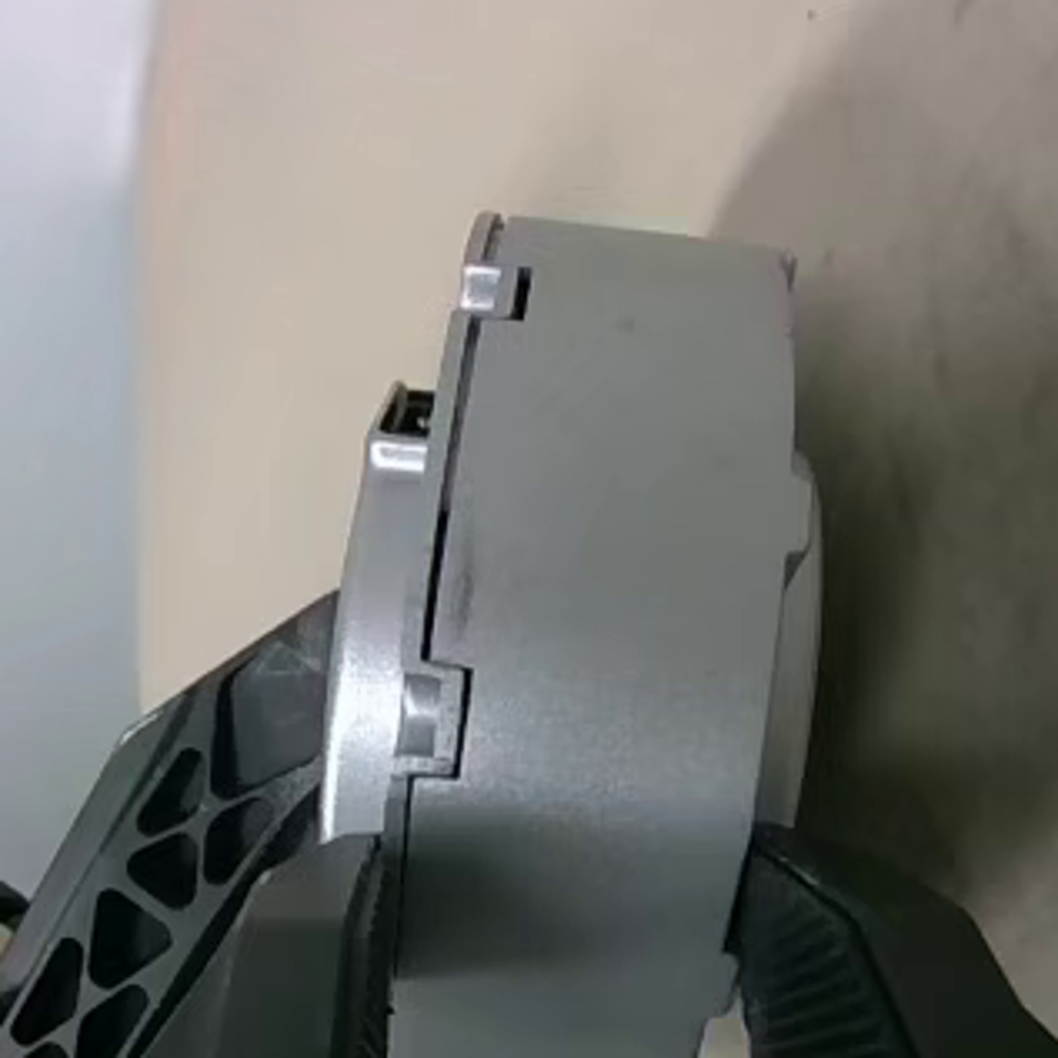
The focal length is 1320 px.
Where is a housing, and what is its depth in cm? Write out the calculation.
Pixel: (609, 695)
Opposite edges: (330, 670), (807, 729)
Span in the image = √((807 - 330)² + (729 - 670)²) = 481 px
Physical span ≈ 3.4 cm
Distance from the camera = focal length × physical span / span in the image = 1320 × 3.4 / 481 = 9.3 cm
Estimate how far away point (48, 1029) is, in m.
0.148
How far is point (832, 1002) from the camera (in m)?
0.077
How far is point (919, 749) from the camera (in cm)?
12.2
